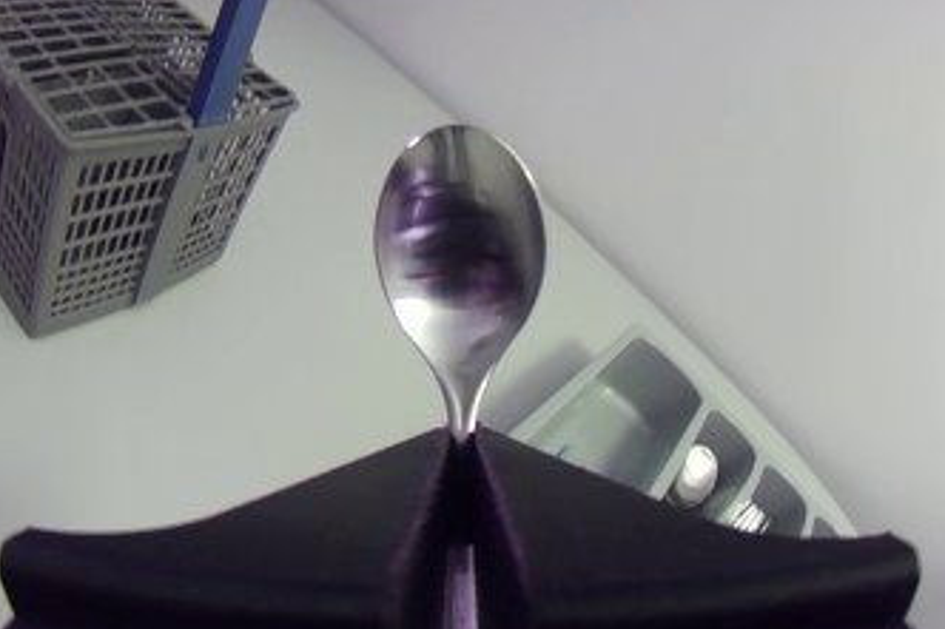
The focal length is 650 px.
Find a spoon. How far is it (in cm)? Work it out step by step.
Location: (459, 229)
Opposite edges: (382, 284), (539, 284)
Span in the image = 539 - 382 = 157 px
True span ≈ 2.5 cm
Distance = focal length × true span / span in the image = 650 × 2.5 / 157 = 10.4 cm
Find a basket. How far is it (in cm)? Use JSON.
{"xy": [92, 175], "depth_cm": 23.3}
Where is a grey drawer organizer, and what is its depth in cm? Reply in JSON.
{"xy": [630, 414], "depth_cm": 50.6}
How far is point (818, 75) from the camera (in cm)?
59.5
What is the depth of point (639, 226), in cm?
73.4
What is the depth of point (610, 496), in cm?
6.7
